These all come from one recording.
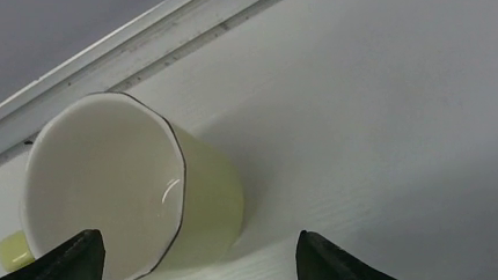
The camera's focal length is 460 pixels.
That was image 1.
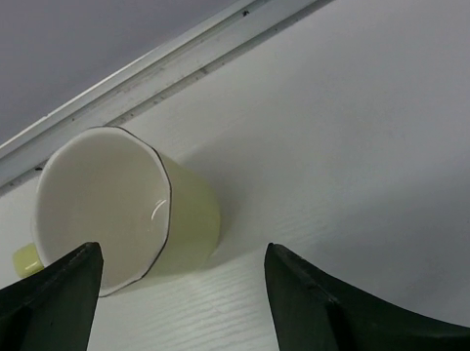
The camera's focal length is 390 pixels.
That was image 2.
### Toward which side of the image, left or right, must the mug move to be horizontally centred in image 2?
right

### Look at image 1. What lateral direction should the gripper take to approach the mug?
left

